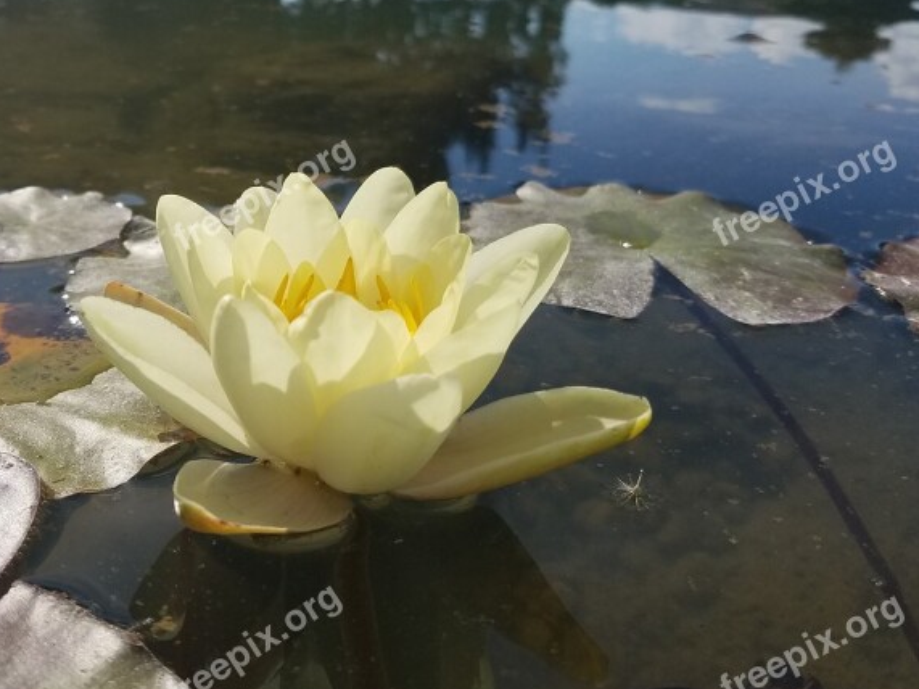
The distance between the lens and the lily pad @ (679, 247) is forty-two centimetres.
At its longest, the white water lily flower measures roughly twelve centimetres.
